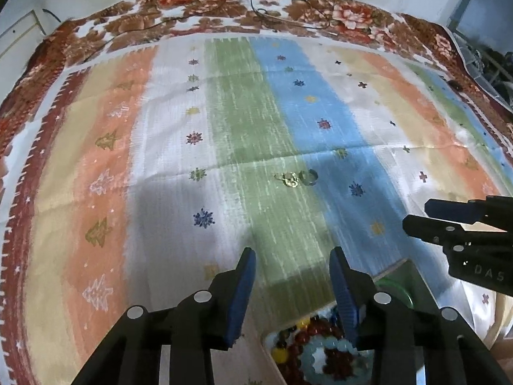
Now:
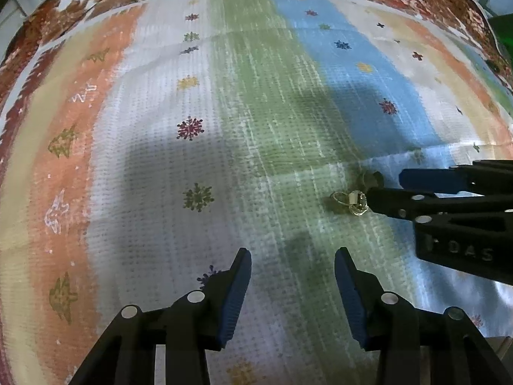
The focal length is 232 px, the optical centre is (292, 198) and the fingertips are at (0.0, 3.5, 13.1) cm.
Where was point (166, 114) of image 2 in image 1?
[179, 129]
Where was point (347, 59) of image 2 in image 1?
[300, 93]
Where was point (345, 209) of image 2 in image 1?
[283, 183]
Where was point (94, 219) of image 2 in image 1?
[132, 184]
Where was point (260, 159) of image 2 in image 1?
[234, 155]
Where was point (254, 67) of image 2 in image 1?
[235, 102]
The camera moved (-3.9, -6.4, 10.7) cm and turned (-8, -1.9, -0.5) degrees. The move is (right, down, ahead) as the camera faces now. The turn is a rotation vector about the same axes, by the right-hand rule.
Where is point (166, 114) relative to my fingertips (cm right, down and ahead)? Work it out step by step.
Same point in image 1: (179, 129)
Lens distortion: large, but it has little effect on this depth
With the camera's turn undone = (179, 129) rotated by (8, 1.9, 0.5) degrees = (183, 92)
Parallax in y = 92 - 114 = -22 px
Pixels from centre = 92 - 198 = -106 px
Depth = (focal length * move down - pixels from centre * move ahead) / parallax = (232 * (-6.4) - (-106) * 10.7) / (-22) = (-1484.8 - (-1134.2)) / (-22) = -350.6 / (-22) = 15.9 cm
Right of the camera: about -10.2 cm
Down from the camera: about -6.8 cm
From the fingertips = (right, down, depth) - fingertips = (-10.2, -6.8, 15.9) - (0.0, 3.5, 13.1) = (-10.2, -10.3, 2.8) cm
Is that point where the fingertips would close? no
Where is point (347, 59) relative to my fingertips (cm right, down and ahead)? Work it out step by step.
Same point in image 1: (300, 93)
Lens distortion: too large to triangulate
Depth: about 23.9 cm
Right of the camera: about 6.7 cm
Down from the camera: about -16.8 cm
From the fingertips = (right, down, depth) - fingertips = (6.7, -16.8, 23.9) - (0.0, 3.5, 13.1) = (6.7, -20.3, 10.8) cm
Is that point where the fingertips would close? no
